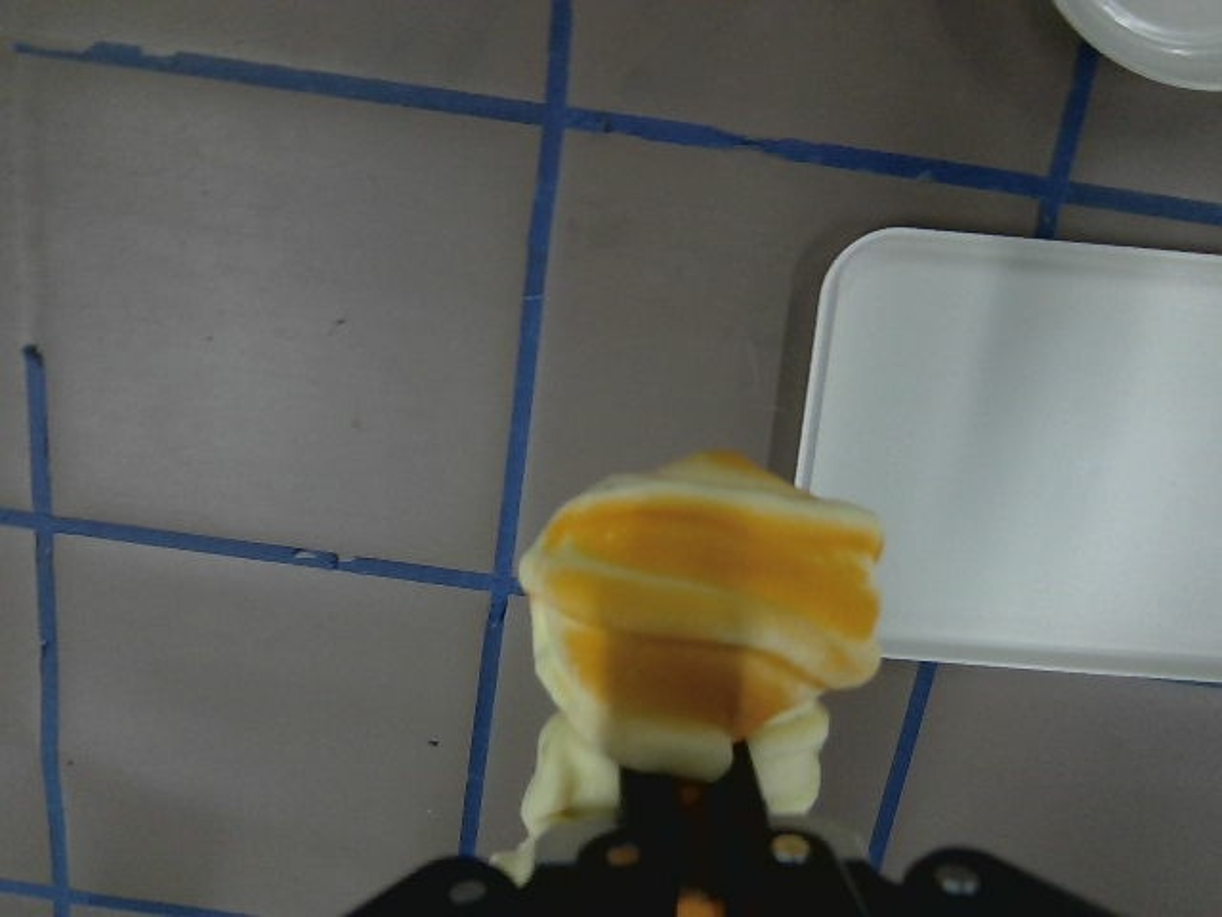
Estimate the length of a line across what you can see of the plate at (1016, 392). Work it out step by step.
Actual size: about 22.3 cm
Edge pixels: (1002, 664), (1033, 239)
Size in pixels = sqrt((1033 - 1002)^2 + (664 - 239)^2) = 426 px
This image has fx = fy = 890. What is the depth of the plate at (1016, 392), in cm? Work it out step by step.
Distance = focal length * actual size / size in pixels = 890 * 22.3 / 426 = 46.6 cm
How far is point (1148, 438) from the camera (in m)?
0.445
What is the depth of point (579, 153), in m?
0.415
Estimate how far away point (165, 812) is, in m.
0.518
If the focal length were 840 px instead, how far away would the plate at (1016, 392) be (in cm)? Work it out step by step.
Distance = focal length * actual size / size in pixels = 840 * 22.3 / 426 = 44.0 cm
